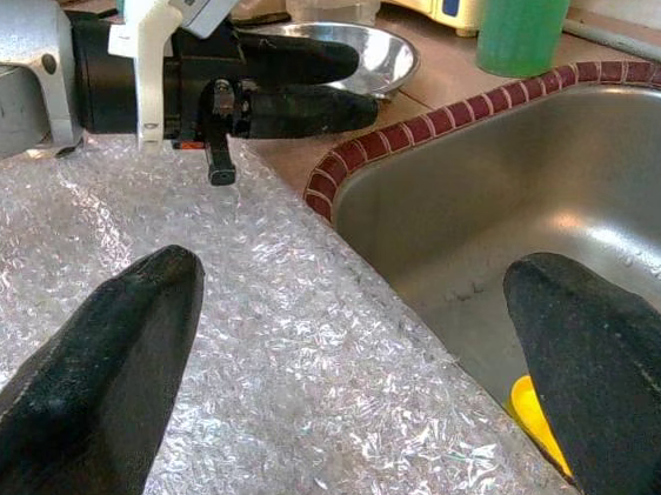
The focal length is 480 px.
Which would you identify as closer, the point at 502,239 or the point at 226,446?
the point at 226,446

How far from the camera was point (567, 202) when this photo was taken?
17.09 inches

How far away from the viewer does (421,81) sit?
1.219 ft

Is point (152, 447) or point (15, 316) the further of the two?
point (15, 316)

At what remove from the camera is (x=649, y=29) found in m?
0.426

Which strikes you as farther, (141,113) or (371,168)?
(371,168)

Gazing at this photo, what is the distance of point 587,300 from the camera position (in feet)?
0.250

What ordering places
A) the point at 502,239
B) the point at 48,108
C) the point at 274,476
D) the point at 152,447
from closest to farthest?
1. the point at 152,447
2. the point at 274,476
3. the point at 48,108
4. the point at 502,239

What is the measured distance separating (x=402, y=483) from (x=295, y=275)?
8.9 cm

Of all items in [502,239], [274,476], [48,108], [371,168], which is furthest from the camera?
[502,239]

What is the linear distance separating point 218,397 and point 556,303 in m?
0.109

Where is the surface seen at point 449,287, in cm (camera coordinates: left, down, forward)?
(-10.2, 3.4, 41.0)

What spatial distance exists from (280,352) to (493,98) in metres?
0.275

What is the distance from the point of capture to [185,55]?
0.189 m

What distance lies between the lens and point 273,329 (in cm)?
17.1

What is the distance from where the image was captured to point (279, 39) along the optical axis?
0.785 feet

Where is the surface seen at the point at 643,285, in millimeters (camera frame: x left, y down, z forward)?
(-262, 31, 404)

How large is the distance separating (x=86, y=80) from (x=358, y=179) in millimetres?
166

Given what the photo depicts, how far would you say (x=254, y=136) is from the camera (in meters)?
0.223

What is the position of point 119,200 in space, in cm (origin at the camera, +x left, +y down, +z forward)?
(10.9, -2.4, 24.0)

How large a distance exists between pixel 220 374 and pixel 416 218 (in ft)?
0.767

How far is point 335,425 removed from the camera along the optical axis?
142 mm

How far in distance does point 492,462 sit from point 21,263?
8.14 inches
